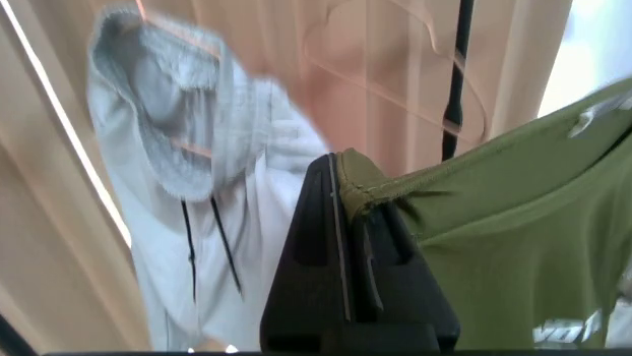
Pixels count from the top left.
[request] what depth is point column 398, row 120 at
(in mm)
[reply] 920 millimetres
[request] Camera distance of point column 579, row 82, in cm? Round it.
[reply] 108 centimetres
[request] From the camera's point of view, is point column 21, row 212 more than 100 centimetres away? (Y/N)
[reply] N
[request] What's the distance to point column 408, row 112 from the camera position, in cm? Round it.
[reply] 92 centimetres
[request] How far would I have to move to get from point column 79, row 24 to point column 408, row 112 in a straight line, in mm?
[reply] 753 millimetres
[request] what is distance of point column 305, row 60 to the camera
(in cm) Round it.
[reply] 74 centimetres
